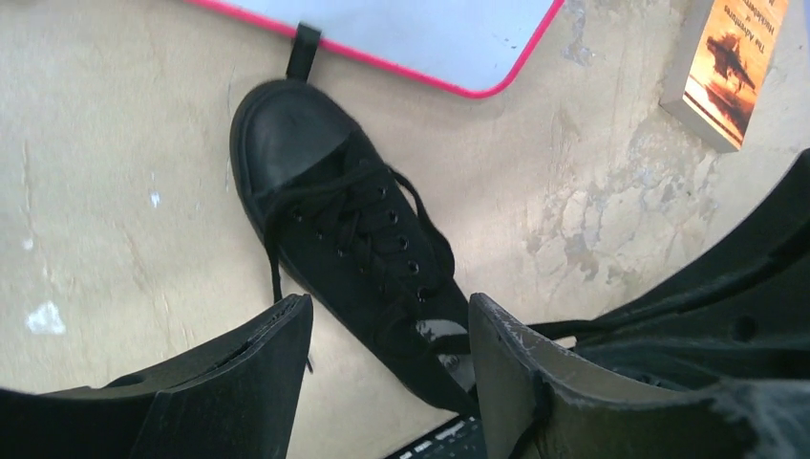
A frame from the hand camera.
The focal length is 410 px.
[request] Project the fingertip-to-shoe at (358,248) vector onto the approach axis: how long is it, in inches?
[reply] About 2.8 inches.
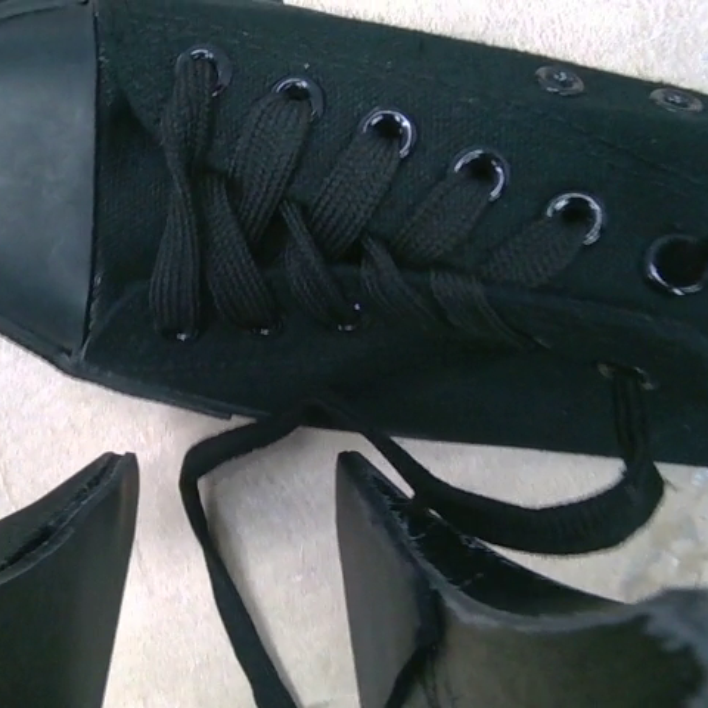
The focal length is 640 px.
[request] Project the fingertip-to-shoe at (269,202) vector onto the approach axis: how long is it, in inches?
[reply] About 0.4 inches.
